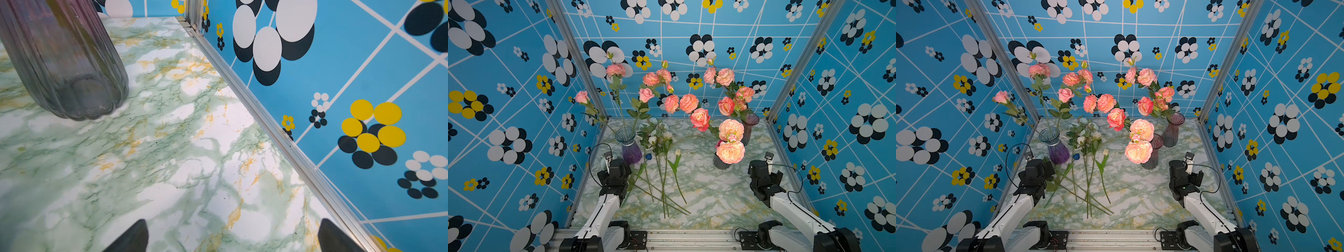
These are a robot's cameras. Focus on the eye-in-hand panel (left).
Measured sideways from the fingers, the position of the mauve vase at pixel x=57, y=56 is 7 in to the left.
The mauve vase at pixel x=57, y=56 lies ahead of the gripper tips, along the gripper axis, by 5 in.
